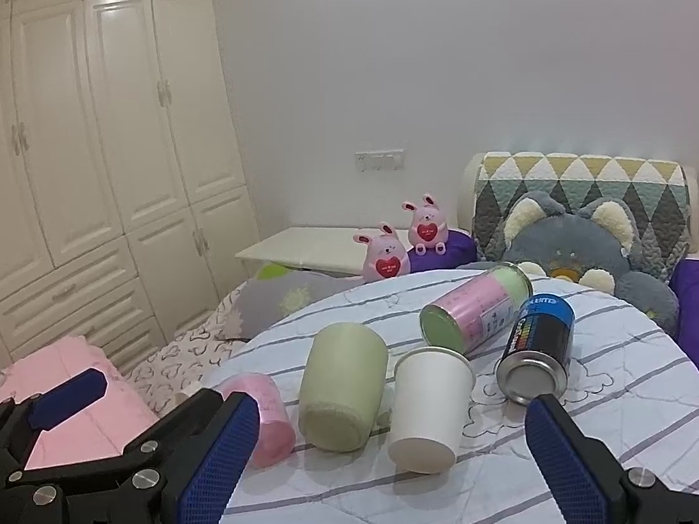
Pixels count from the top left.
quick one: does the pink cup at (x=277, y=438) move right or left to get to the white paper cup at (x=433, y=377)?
right
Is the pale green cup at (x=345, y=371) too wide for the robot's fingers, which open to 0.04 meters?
yes
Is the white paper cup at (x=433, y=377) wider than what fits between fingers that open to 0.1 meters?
no
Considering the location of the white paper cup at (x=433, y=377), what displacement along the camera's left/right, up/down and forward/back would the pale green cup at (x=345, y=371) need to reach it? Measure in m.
right: 0.072 meters, down: 0.001 meters, back: 0.019 meters
